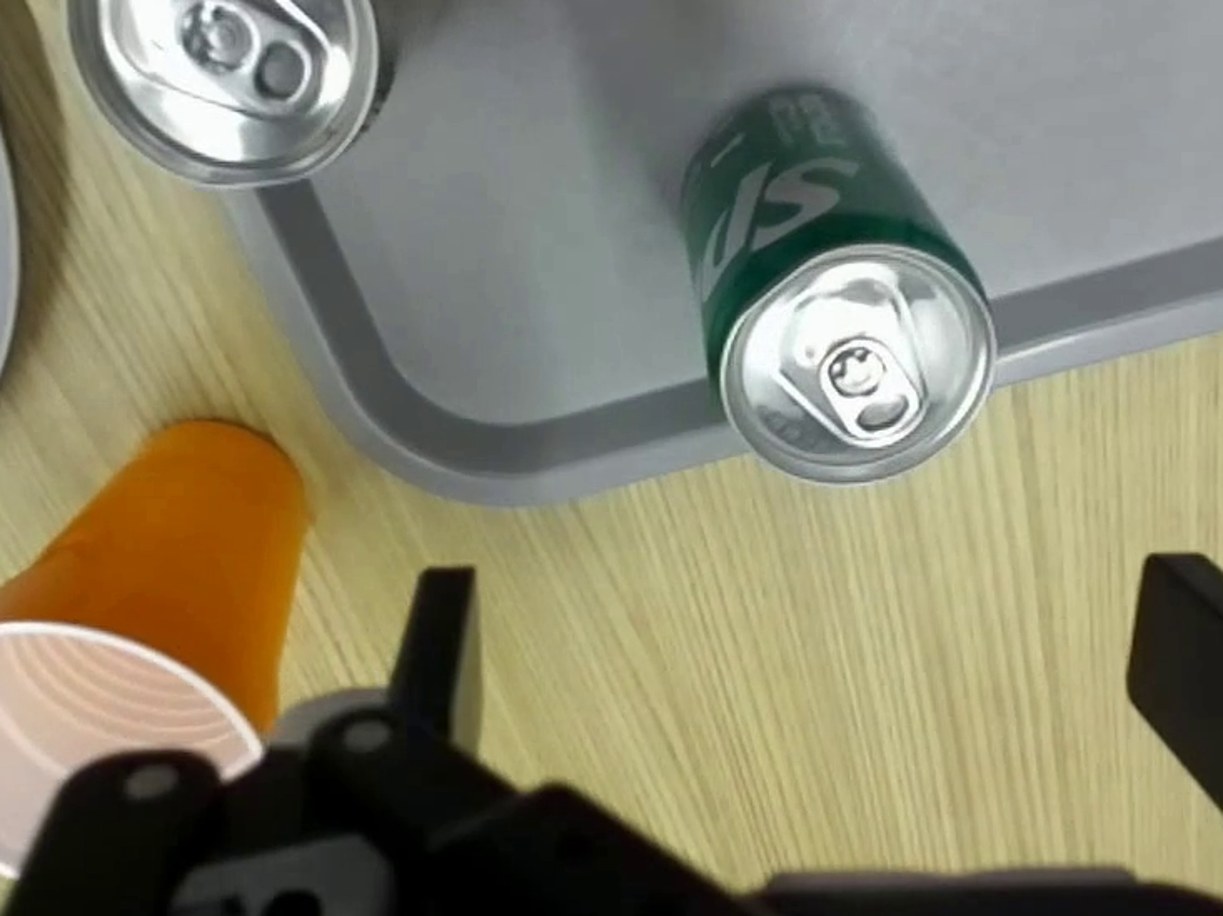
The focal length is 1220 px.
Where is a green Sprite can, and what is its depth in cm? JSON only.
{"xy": [845, 307], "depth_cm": 23.4}
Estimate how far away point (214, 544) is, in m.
0.334
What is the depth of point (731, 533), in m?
0.393
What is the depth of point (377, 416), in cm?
35.5
